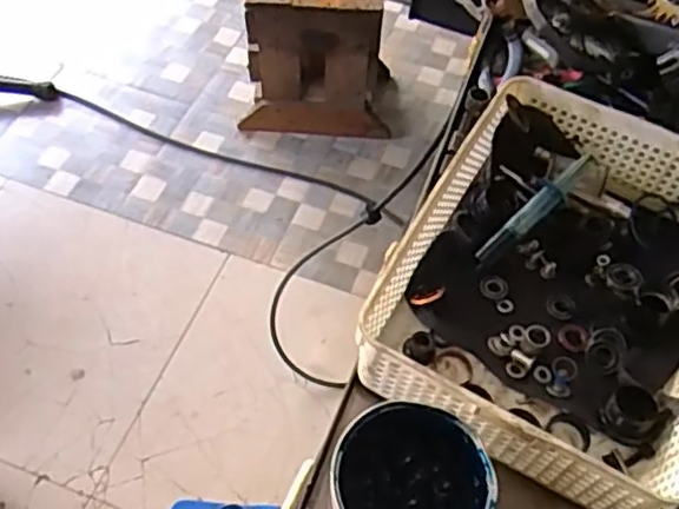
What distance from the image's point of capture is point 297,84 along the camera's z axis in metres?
1.830

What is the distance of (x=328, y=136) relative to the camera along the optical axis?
187.3cm

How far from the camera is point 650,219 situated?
0.668 metres

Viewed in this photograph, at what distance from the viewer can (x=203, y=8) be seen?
84.55 inches

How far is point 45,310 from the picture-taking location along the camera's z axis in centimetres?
160.2

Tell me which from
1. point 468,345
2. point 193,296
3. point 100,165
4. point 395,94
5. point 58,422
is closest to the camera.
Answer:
point 468,345

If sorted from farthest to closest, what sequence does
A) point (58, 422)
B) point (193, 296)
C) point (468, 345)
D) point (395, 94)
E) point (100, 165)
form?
point (395, 94) → point (100, 165) → point (193, 296) → point (58, 422) → point (468, 345)

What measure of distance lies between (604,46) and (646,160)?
0.417 feet

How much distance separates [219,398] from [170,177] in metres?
0.591

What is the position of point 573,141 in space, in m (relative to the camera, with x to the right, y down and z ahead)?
(0.219, -0.105, 0.678)

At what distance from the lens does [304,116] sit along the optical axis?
72.71 inches

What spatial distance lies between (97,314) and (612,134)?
4.141 ft

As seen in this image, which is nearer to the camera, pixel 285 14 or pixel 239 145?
pixel 285 14

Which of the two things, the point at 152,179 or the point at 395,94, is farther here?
the point at 395,94

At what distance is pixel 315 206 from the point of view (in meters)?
1.765

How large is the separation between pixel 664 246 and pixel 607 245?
2.50 inches

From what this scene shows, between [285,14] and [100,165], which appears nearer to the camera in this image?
[285,14]

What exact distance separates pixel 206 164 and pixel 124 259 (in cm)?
32.3

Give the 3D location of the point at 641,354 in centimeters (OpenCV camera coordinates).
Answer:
(25.1, 8.3, 60.1)

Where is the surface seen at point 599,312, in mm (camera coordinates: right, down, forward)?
(221, 50, 616)

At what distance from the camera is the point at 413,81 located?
1.988 m

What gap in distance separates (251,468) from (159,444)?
0.186m

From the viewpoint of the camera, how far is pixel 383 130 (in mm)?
1927
